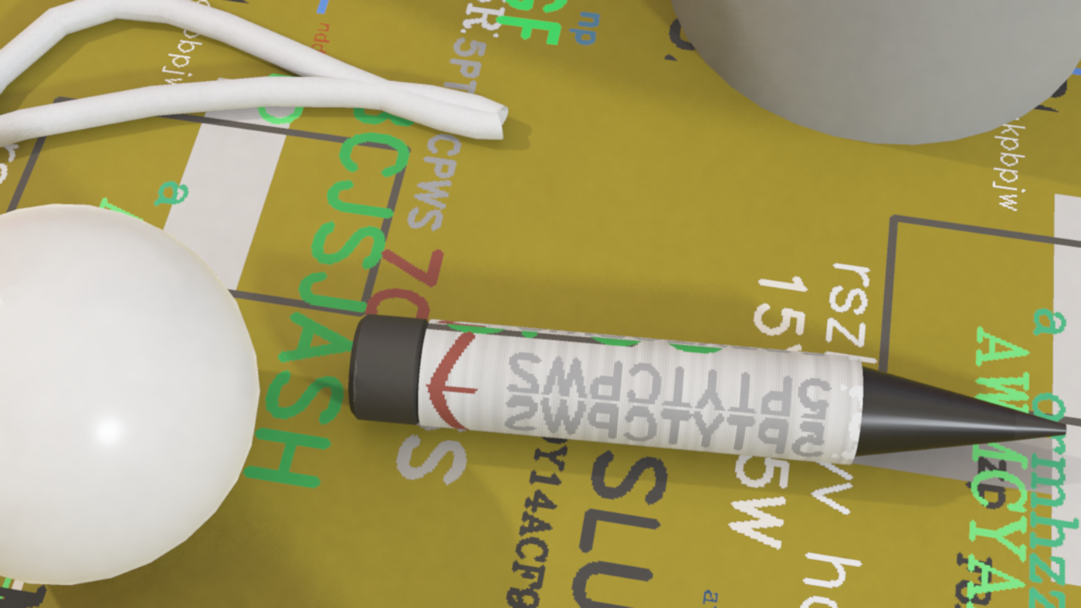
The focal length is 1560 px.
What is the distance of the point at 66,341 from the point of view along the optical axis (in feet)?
0.684

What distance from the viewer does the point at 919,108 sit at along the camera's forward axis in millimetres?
284

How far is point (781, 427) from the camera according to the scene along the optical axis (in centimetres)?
24.7

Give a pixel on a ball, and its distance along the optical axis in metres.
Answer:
(113, 393), 0.210 metres

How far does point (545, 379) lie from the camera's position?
0.815 feet

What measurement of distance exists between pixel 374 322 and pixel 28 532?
66mm

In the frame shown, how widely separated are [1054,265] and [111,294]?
0.540 feet

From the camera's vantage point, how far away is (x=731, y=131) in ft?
0.967

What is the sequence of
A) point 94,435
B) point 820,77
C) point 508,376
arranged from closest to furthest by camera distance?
point 94,435, point 508,376, point 820,77

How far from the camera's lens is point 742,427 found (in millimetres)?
247

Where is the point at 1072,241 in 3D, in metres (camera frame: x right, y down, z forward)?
(0.096, -0.011, 0.282)

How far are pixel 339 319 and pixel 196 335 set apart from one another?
5.6 cm

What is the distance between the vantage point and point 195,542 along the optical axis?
0.828 ft

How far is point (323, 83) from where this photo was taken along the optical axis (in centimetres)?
29.4

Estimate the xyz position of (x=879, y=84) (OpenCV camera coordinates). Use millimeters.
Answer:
(61, -39, 279)

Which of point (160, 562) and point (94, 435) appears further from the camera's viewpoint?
point (160, 562)

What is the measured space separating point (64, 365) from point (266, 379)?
2.46 inches

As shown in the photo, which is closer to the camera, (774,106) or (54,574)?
(54,574)
